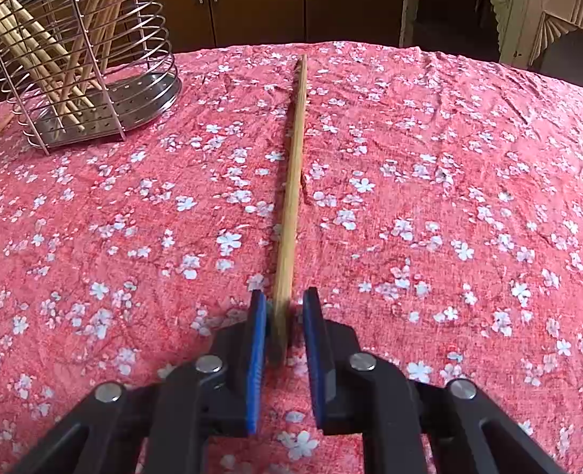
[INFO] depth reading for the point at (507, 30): 18.8in.
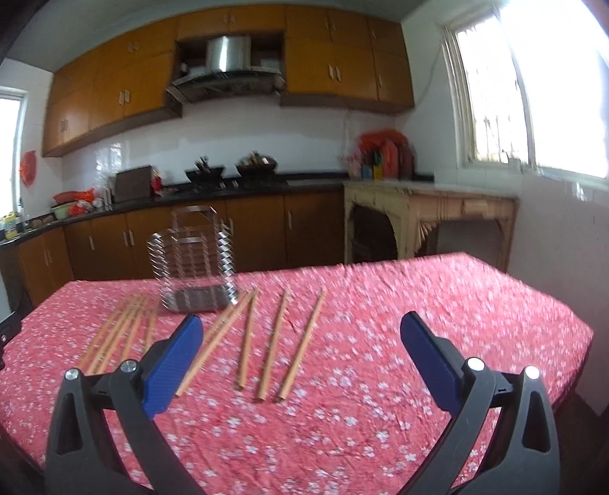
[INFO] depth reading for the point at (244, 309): 15.2in.
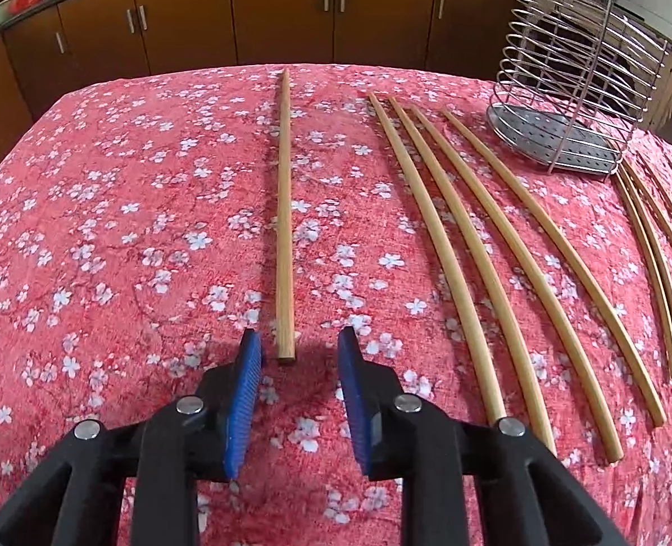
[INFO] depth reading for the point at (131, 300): 5.3in.
